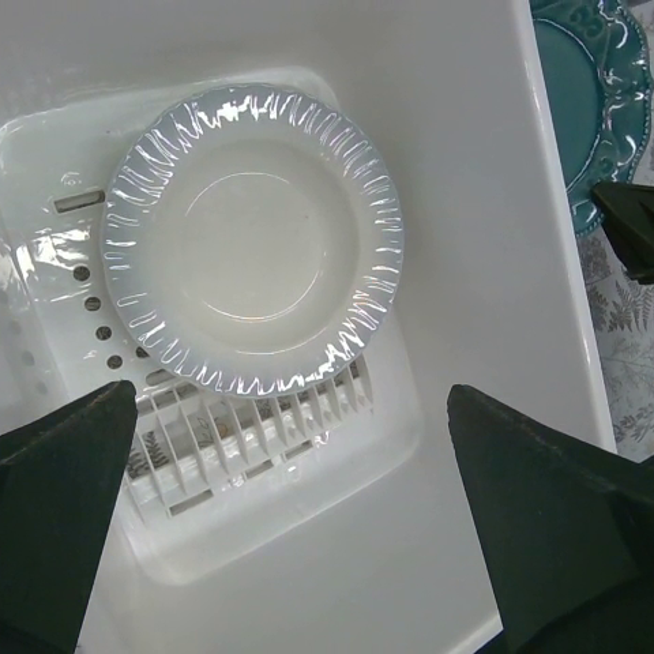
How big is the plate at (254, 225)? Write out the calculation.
Real size ≈ 17.8 cm
Edge pixels: (223, 393), (280, 89)
Size in the image = √((280 − 223)² + (393 − 89)²) = 309 px
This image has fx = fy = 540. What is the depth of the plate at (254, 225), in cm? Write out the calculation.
Distance = focal length × real size / size in the image = 540 × 17.8 / 309 = 31.1 cm
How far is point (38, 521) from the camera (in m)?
0.096
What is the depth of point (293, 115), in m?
0.310
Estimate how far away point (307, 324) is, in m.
0.343
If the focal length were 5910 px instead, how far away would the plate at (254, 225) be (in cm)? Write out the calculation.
Distance = focal length × real size / size in the image = 5910 × 17.8 / 309 = 340.4 cm
